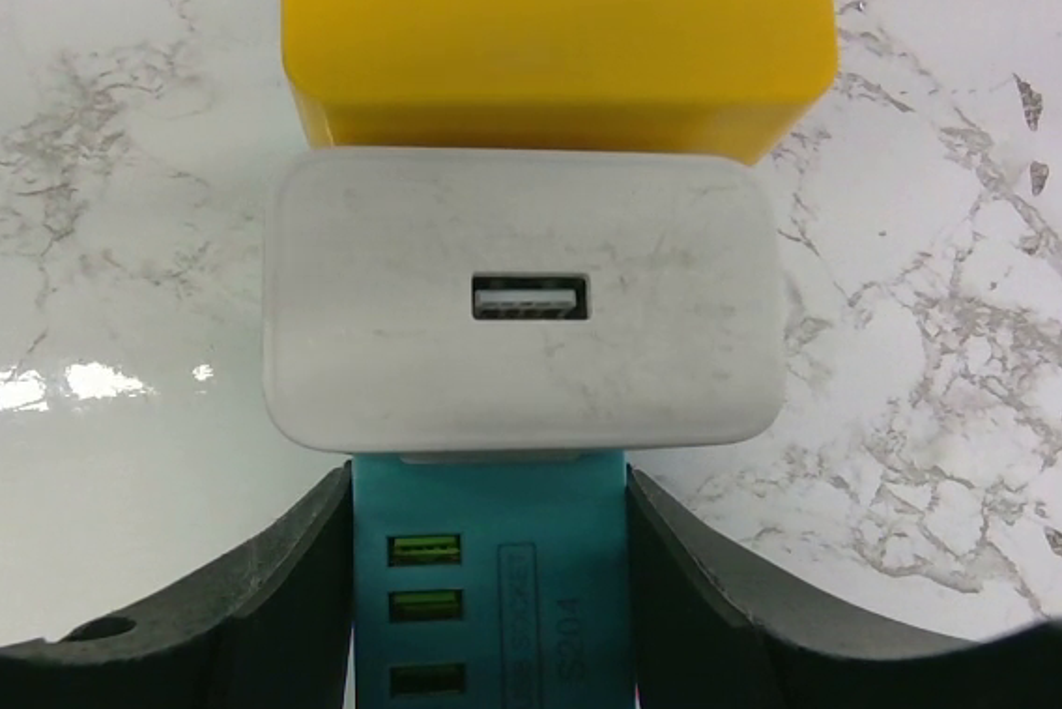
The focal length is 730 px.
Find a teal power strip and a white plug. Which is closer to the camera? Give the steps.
Teal power strip: pixel (494, 655), depth: about 12.1 cm
White plug: pixel (470, 300), depth: about 7.4 cm
Compare the depths: 7.4 < 12.1
Closer: white plug
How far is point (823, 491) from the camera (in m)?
0.168
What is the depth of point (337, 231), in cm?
7.4
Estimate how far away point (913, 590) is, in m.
0.169
